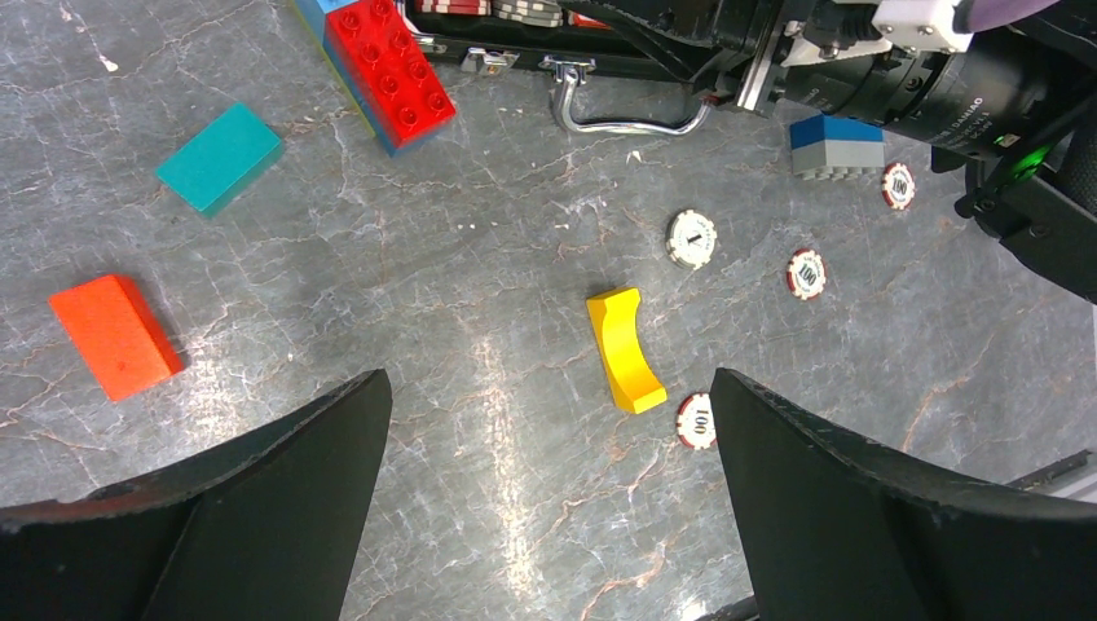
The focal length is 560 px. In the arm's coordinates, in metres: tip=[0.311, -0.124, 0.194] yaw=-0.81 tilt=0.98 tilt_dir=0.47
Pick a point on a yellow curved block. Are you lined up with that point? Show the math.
Yellow curved block: at (638, 391)
Spot straight below the gripper: (425, 356)
Gap right in the image ~ 0.130 m
Gap up in the image ~ -0.023 m
Image right, in the arm's axes = (cos(yaw), sin(yaw)) = (cos(-0.81), sin(-0.81)) = (0.689, -0.724)
Image up, in the arm's axes = (-sin(yaw), cos(yaw)) = (0.724, 0.689)
Move = gap right * image right + gap up * image up = 0.130 * (0.689, -0.724) + (-0.023) * (0.724, 0.689) = (0.073, -0.110) m
Goal = tip + move = (0.311, -0.124) + (0.073, -0.110) = (0.384, -0.234) m
Distance to move = sqrt(0.073**2 + (-0.110)**2) = 0.132 m
Lined up (within 0.02 m)? 0.132 >= 0.02, so no
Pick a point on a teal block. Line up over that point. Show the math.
Teal block: at (234, 149)
Spot straight below the gripper: (425, 356)
Gap right in the image ~ -0.094 m
Gap up in the image ~ 0.098 m
Image right, in the arm's axes = (cos(yaw), sin(yaw)) = (cos(-0.81), sin(-0.81)) = (0.689, -0.724)
Image up, in the arm's axes = (-sin(yaw), cos(yaw)) = (0.724, 0.689)
Move = gap right * image right + gap up * image up = -0.094 * (0.689, -0.724) + 0.098 * (0.724, 0.689) = (0.006, 0.136) m
Goal = tip + move = (0.311, -0.124) + (0.006, 0.136) = (0.317, 0.012) m
Distance to move = sqrt(0.006**2 + 0.136**2) = 0.136 m
Lined up to begin with (within 0.02 m)? 0.136 >= 0.02, so no
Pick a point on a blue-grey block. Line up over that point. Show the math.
Blue-grey block: at (832, 158)
Spot straight below the gripper: (425, 356)
Gap right in the image ~ 0.285 m
Gap up in the image ~ 0.141 m
Image right, in the arm's axes = (cos(yaw), sin(yaw)) = (cos(-0.81), sin(-0.81)) = (0.689, -0.724)
Image up, in the arm's axes = (-sin(yaw), cos(yaw)) = (0.724, 0.689)
Move = gap right * image right + gap up * image up = 0.285 * (0.689, -0.724) + 0.141 * (0.724, 0.689) = (0.298, -0.109) m
Goal = tip + move = (0.311, -0.124) + (0.298, -0.109) = (0.609, -0.233) m
Distance to move = sqrt(0.298**2 + (-0.109)**2) = 0.317 m
Lined up to begin with (within 0.02 m)? 0.317 >= 0.02, so no
